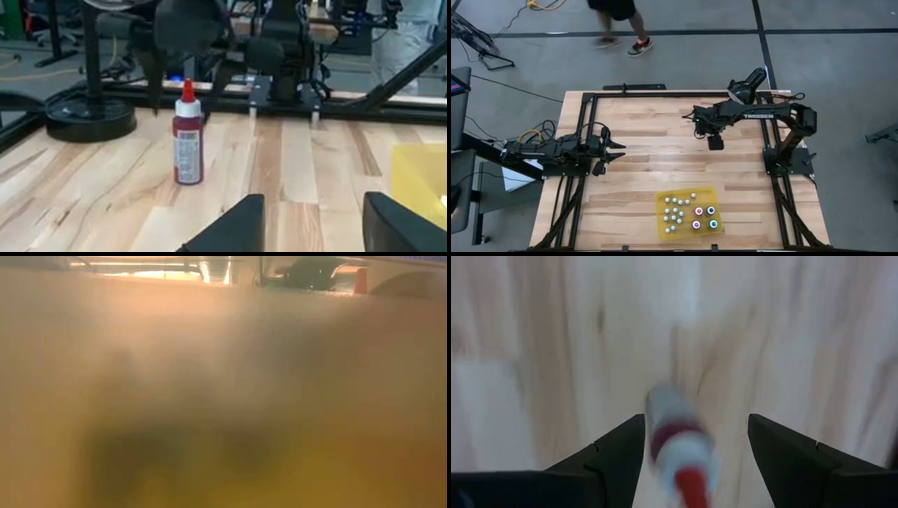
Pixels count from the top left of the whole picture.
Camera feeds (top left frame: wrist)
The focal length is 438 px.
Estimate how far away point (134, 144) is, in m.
0.61
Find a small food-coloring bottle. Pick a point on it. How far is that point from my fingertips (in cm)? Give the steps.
Where the fingertips would meet: at (318, 215), depth ≈ 11.0 cm
Small food-coloring bottle: at (186, 141), depth ≈ 48.7 cm
Ahead = object depth - fingertip depth = 48.7 - 11.0 = 37.7 cm
Right of the fingertips ≈ -11.2 cm
Down from the fingertips ≈ -1.5 cm
Straight-line distance = sqrt(ahead^2 + right^2 + down^2) = sqrt(37.7^2 + (-11.2)^2 + (-1.5)^2) = 39.4 cm
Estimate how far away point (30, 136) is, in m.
0.61
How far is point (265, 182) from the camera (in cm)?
52.6
